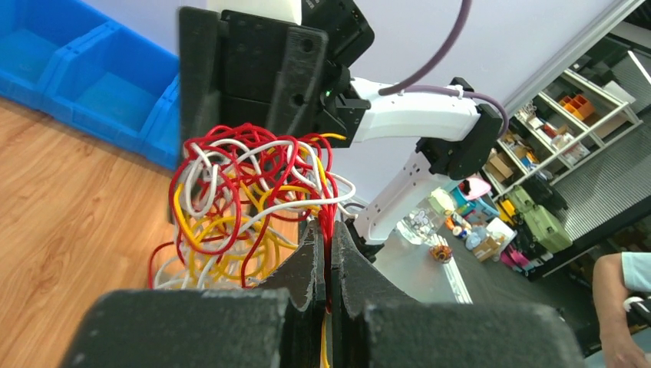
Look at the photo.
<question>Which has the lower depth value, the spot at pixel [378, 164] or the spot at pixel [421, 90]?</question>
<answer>The spot at pixel [421, 90]</answer>
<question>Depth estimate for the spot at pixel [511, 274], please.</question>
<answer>About 3.78 m</answer>
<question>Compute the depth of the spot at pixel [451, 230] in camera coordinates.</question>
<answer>About 3.60 m</answer>
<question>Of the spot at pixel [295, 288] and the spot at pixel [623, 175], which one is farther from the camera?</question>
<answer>The spot at pixel [623, 175]</answer>
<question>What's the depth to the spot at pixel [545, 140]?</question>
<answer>About 4.27 m</answer>
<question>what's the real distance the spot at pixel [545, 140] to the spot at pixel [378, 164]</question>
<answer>About 4.27 m</answer>
